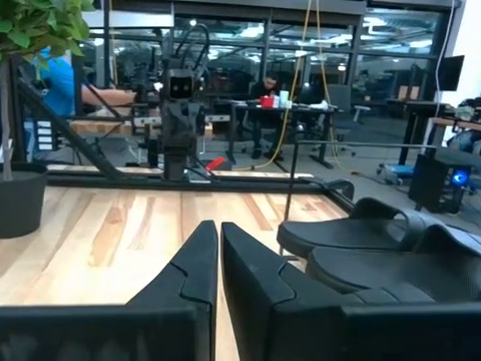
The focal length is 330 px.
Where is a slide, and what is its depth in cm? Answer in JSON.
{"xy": [382, 227], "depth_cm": 43.5}
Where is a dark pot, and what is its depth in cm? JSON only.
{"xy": [8, 201], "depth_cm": 48.2}
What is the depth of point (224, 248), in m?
0.09
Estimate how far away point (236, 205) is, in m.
0.69
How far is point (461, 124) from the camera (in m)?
3.05
